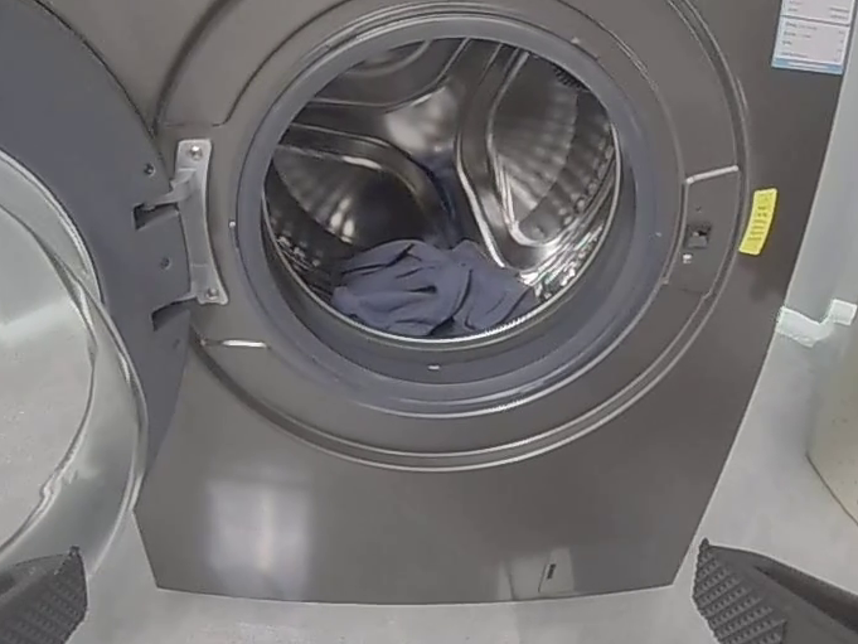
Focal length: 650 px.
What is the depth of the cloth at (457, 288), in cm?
66.7
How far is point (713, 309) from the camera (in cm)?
50.4
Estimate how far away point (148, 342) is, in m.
0.430
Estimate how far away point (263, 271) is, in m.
0.494
